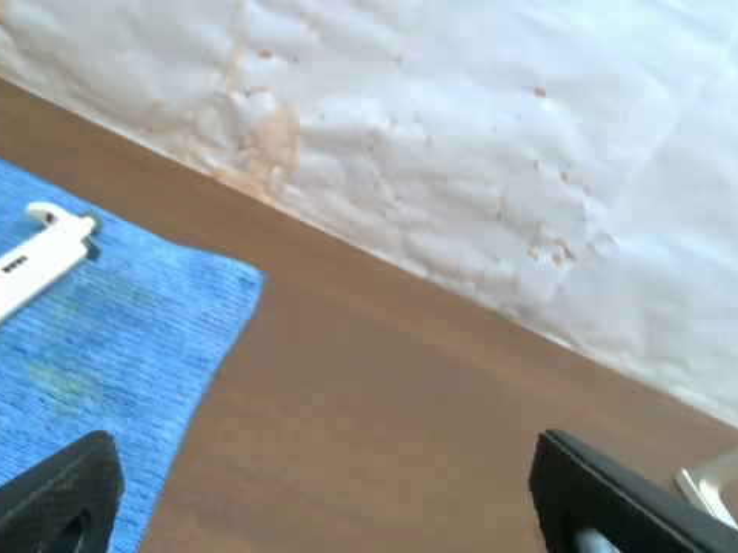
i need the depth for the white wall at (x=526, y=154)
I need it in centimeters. 57.9
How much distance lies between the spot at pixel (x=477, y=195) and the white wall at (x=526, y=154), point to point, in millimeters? 68
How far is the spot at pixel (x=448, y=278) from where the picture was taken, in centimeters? 64.2
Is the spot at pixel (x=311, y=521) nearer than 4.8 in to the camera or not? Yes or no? No
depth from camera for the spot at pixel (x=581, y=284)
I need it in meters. 0.640
